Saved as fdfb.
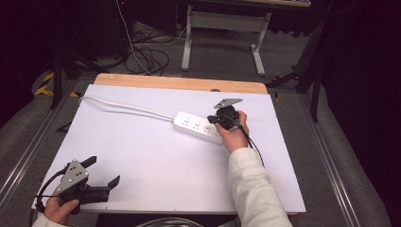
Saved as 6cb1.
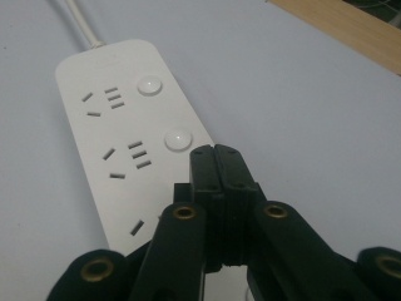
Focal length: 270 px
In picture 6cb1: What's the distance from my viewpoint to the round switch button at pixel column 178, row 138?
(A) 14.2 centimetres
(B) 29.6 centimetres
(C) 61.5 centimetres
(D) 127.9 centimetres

A

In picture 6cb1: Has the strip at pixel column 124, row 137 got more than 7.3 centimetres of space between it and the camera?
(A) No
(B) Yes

B

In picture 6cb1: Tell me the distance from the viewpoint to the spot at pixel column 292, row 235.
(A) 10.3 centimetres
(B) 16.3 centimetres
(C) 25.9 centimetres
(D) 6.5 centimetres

D

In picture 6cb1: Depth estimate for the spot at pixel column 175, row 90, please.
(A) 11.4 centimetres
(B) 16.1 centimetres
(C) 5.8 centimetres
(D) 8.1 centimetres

B

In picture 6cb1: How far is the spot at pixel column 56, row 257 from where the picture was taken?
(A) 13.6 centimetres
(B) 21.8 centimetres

A

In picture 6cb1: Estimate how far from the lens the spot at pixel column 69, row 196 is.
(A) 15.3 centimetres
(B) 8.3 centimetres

A

